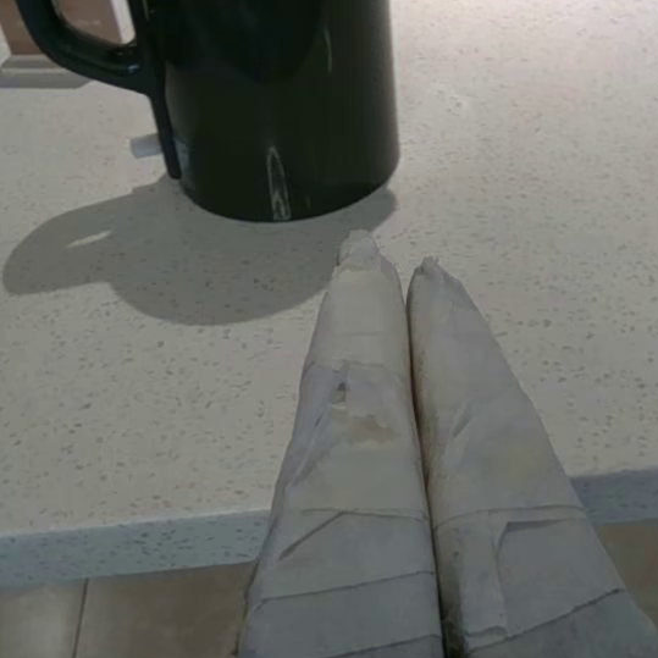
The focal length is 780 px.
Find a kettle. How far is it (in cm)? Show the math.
Pixel: (271, 48)
Edge pixels: (54, 62), (393, 62)
Apparent size = 393 - 54 = 339 px
Real size ≈ 18.0 cm
Distance from the camera = focal length × real size / apparent size = 780 × 18.0 / 339 = 41.4 cm
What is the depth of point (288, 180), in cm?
42.8
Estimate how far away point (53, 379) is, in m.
0.374
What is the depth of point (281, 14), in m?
0.372
